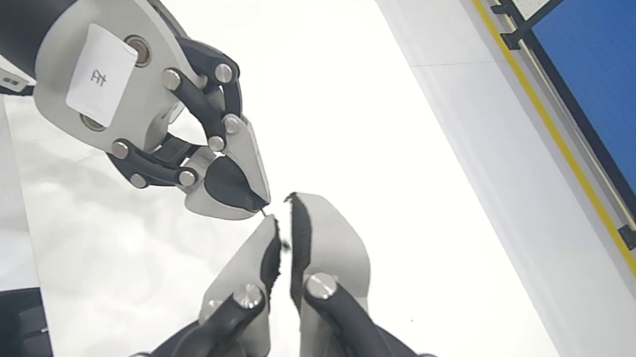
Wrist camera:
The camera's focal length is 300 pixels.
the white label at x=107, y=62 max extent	3.7 cm.
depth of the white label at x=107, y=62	12.6 cm.
